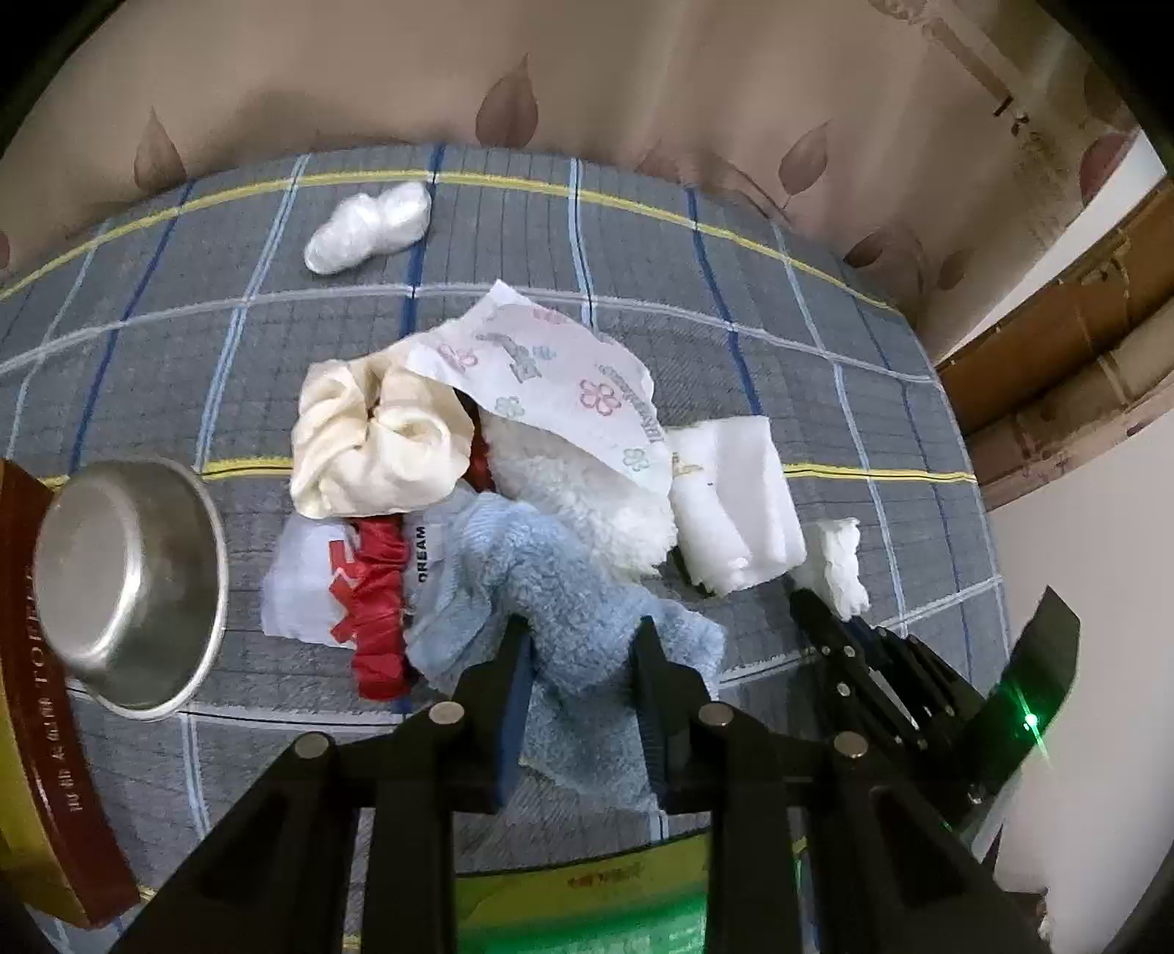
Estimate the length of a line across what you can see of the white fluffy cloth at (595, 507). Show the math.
Actual span ≈ 7.3 cm
Edges: (490, 452), (671, 548)
Span in the image = √((671 - 490)² + (548 - 452)²) = 205 px
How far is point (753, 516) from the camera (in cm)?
18.8
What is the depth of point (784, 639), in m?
0.21
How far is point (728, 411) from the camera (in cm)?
25.4
